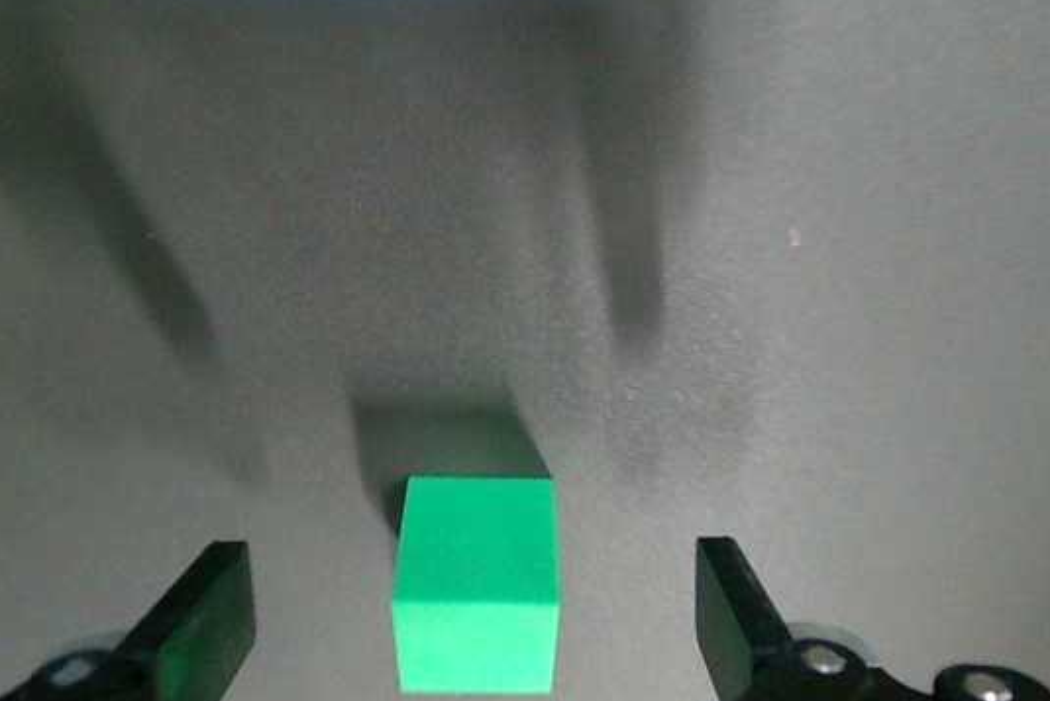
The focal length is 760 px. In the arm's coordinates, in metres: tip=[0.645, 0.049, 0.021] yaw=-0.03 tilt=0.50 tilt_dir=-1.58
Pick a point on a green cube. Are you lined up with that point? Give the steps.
Green cube: pixel (475, 595)
Spot straight below the gripper: (476, 588)
Error right in the picture ≈ 0.000 m
Error up in the picture ≈ 0.005 m
Picture right, in the arm's axes = (cos(yaw), sin(yaw)) = (cos(-0.03), sin(-0.03)) = (1.000, -0.030)
Picture up, in the arm's axes = (-sin(yaw), cos(yaw)) = (0.030, 1.000)
Move = error right * picture right + error up * picture up = 0.000 * (1.000, -0.030) + 0.005 * (0.030, 1.000) = (0.000, 0.005) m
Goal = tip + move = (0.645, 0.049) + (0.000, 0.005) = (0.645, 0.054) m
Distance to move = sqrt(0.000^2 + 0.005^2) = 0.005 m
Lined up (within 0.02 m)? 0.005 < 0.02, so yes
